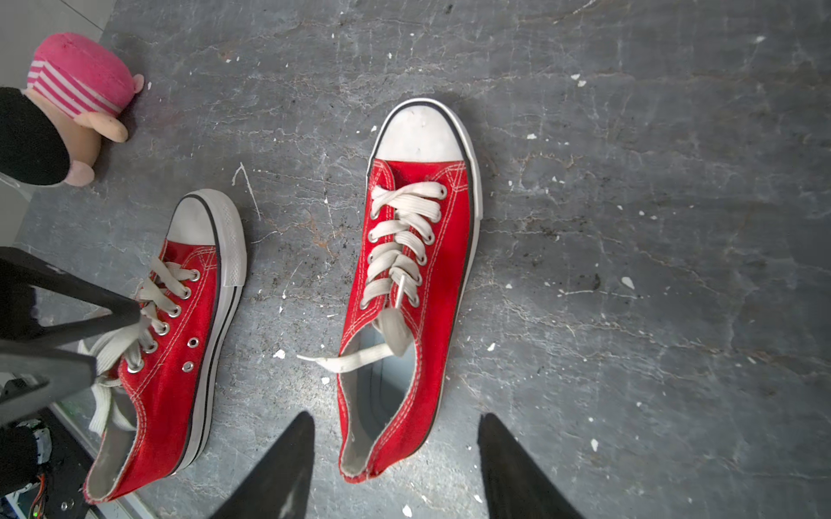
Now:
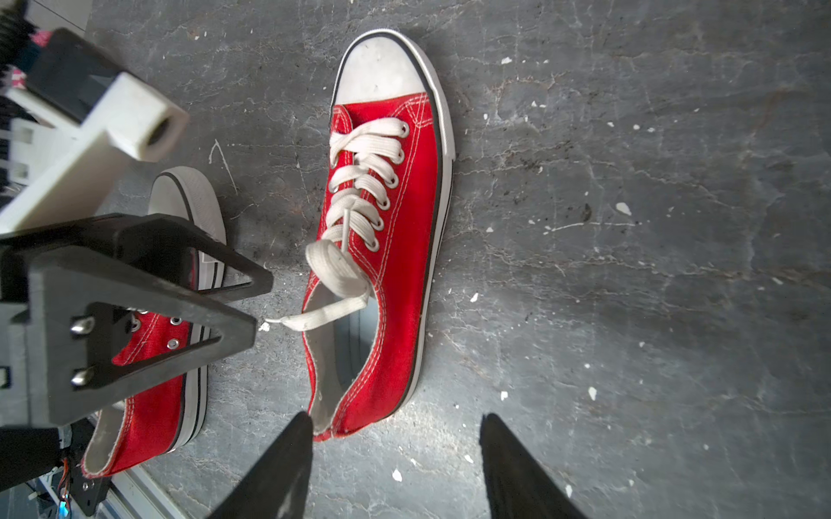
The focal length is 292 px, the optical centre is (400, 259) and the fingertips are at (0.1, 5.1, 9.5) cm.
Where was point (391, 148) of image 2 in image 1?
[432, 210]
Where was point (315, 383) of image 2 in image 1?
[348, 424]
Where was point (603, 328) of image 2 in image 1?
[606, 387]
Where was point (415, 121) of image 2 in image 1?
[452, 185]
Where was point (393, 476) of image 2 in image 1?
[403, 512]
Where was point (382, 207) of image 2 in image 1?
[420, 263]
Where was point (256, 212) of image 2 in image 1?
[279, 240]
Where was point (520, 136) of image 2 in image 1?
[540, 205]
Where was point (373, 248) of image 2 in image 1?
[415, 304]
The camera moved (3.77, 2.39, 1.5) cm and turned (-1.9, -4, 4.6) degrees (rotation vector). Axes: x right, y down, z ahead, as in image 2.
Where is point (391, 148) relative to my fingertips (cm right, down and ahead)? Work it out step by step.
Same point in image 1: (432, 210)
Lens distortion: small
With the camera's turn undone = (432, 210) rotated by (1.9, 4, -4.6) degrees = (449, 196)
Parallax in x = 449 - 391 = 58 px
Pixels from centre = 449 - 400 = 49 px
Depth = (focal length · move right - pixels from centre · move ahead) / parallax = (292 · 3.77 - 49 · 1.5) / 58 = (1100.84 - 73.5) / 58 = 1027.34 / 58 = 17.7 cm
Right of the camera ≈ -0.5 cm
Down from the camera ≈ -6.3 cm
Offset = (right, down, depth) - fingertips = (-0.5, -6.3, 17.7) - (0.1, 5.1, 9.5) = (-0.6, -11.4, 8.2) cm
If I closed now, would that point be between the fingertips? no
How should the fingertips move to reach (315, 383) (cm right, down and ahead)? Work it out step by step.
Same point in image 1: (348, 424)
Lens distortion: small
With the camera's turn undone = (348, 424) rotated by (1.9, 4, -4.6) degrees = (382, 413)
Parallax in x = 382 - 315 = 67 px
Pixels from centre = 382 - 400 = -18 px
Depth = (focal length · move right - pixels from centre · move ahead) / parallax = (292 · 3.77 - (-18) · 1.5) / 67 = (1100.84 - (-27)) / 67 = 1127.84 / 67 = 16.8 cm
Right of the camera ≈ -4.9 cm
Down from the camera ≈ 6.7 cm
Offset = (right, down, depth) - fingertips = (-4.9, 6.7, 16.8) - (0.1, 5.1, 9.5) = (-5.0, 1.6, 7.3) cm
If I closed now, would that point be between the fingertips? no
